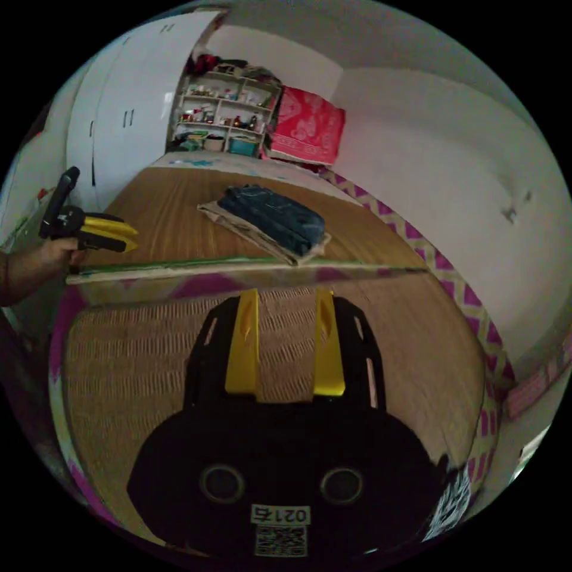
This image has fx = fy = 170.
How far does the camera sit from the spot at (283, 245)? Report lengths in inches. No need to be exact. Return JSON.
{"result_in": 21}
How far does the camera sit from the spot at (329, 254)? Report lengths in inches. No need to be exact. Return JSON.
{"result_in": 26}
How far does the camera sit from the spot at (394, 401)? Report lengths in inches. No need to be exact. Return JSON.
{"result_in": 13}
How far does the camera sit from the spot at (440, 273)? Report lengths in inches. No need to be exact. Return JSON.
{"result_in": 47}
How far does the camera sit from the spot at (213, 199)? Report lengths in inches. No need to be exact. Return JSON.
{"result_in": 25}
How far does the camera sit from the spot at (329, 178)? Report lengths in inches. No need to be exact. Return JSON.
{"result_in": 85}
